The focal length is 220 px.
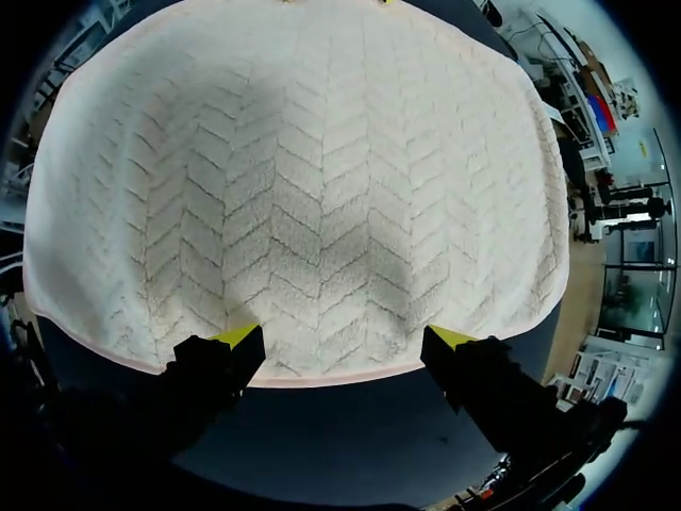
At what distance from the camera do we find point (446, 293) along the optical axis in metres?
0.13

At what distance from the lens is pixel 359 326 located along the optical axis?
0.12 m

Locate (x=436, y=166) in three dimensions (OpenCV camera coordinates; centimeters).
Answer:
(6.1, -5.8, 13.3)

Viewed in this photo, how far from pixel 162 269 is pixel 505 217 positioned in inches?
9.62

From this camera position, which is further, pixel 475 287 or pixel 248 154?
pixel 475 287

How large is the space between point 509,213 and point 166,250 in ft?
0.80

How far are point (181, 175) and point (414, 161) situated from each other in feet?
0.48

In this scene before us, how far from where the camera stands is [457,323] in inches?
5.20

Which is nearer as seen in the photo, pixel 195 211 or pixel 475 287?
pixel 195 211

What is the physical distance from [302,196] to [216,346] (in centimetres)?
8.5

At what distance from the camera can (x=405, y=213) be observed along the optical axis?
12.7 centimetres

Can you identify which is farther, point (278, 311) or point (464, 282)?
point (464, 282)

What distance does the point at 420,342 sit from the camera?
0.415 ft

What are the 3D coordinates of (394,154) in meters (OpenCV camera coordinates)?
(0.030, -0.061, 0.127)

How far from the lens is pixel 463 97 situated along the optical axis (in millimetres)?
142

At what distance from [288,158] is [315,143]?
0.71 inches

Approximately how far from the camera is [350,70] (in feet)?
0.40

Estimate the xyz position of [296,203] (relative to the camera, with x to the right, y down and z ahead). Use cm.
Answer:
(-2.6, -2.6, 11.5)

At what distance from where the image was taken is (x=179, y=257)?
0.10m

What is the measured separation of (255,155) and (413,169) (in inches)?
3.74

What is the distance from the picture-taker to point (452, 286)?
13.2 cm
